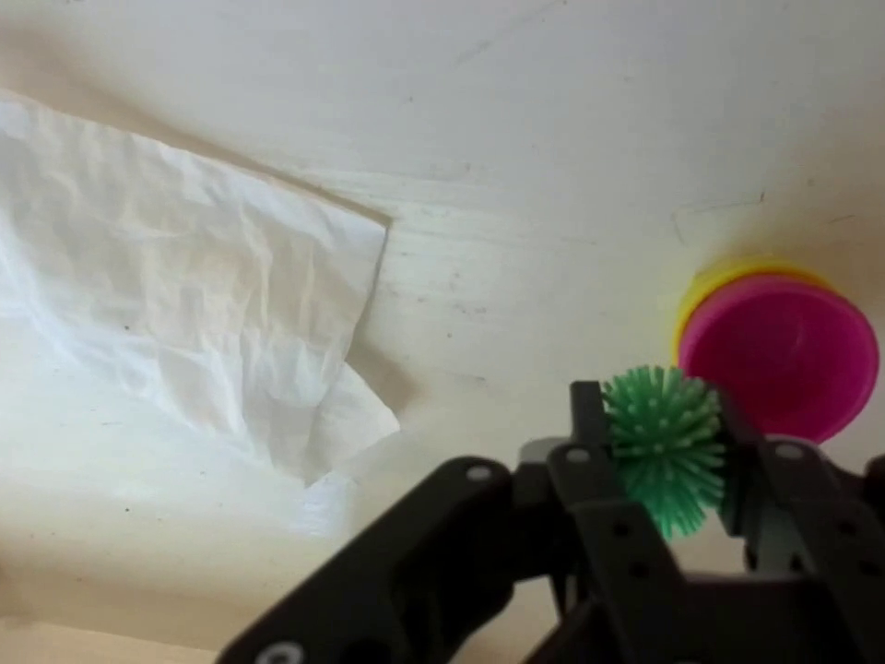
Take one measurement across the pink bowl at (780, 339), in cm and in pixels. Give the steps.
Physical size ≈ 5.8 cm
Edge pixels: (711, 295), (862, 409)
Size in the image = √((862 − 711)² + (409 − 295)²) = 189 px
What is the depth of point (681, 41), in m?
0.220
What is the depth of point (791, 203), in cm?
23.8
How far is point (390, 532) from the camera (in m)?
0.104
